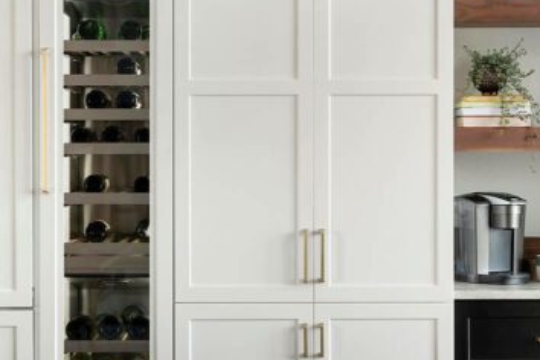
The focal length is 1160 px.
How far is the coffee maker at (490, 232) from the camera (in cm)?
395.1
